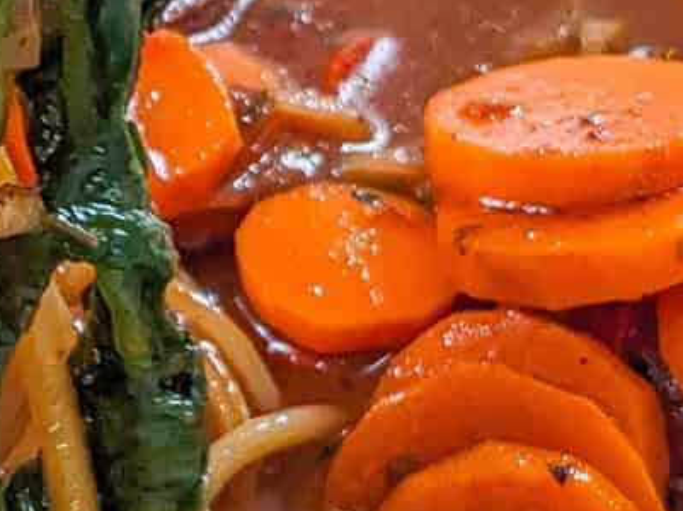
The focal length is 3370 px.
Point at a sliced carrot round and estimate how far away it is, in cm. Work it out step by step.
Pixel: (476, 419)
Edge pixels: (350, 430), (637, 450)
Apparent span = sqrt((637 - 350)^2 + (450 - 430)^2) = 288 px
Physical span ≈ 2.7 cm
Distance from the camera = focal length * physical span / apparent span = 3370 * 2.7 / 288 = 31.6 cm
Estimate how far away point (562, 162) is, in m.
0.330
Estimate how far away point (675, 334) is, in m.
0.328
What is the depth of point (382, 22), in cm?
37.0
